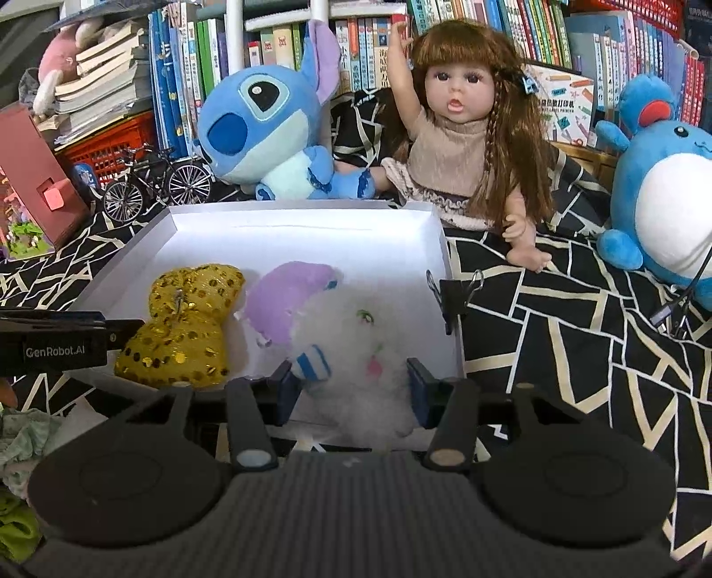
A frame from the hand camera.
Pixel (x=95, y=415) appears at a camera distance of 0.170 metres.
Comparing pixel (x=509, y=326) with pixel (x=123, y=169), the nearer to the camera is pixel (x=509, y=326).
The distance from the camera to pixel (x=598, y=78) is 0.279 metres.
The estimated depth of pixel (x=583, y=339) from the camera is 0.210 metres.
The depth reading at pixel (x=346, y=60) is 0.348 metres.
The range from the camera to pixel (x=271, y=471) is 0.052 metres.
